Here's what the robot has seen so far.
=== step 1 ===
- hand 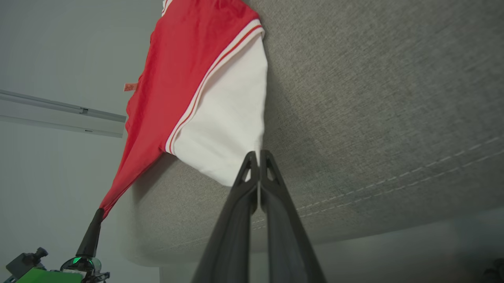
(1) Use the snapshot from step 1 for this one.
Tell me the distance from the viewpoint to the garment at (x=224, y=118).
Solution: 16.2 centimetres
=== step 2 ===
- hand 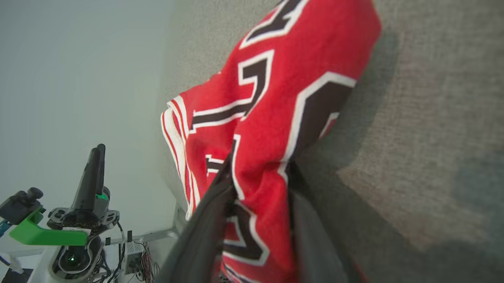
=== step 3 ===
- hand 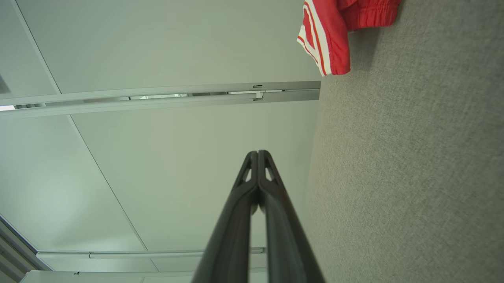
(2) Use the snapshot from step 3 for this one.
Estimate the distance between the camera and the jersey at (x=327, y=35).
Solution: 18.7 centimetres
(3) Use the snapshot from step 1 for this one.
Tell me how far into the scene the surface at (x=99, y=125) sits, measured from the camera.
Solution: 102.2 centimetres
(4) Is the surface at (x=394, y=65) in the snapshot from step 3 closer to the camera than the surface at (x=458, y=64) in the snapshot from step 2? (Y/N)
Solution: N
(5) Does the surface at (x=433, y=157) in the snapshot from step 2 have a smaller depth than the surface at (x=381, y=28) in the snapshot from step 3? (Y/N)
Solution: Y
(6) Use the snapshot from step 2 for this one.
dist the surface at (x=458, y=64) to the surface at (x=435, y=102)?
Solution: 1.6 centimetres
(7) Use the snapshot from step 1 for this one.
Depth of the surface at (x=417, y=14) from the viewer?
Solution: 9.0 centimetres
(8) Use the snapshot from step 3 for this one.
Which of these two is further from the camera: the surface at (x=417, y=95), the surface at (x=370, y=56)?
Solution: the surface at (x=370, y=56)
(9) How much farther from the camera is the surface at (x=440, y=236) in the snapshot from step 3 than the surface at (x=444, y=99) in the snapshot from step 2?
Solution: 5.9 centimetres
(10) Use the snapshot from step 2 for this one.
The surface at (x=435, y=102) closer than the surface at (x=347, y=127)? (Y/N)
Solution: Y
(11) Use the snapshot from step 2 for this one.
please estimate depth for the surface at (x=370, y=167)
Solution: 9.5 centimetres
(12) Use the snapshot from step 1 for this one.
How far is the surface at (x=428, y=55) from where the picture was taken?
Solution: 8.8 centimetres
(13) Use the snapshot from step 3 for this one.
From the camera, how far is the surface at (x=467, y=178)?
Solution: 11.4 centimetres
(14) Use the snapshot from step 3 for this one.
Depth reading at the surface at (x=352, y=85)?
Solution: 22.6 centimetres
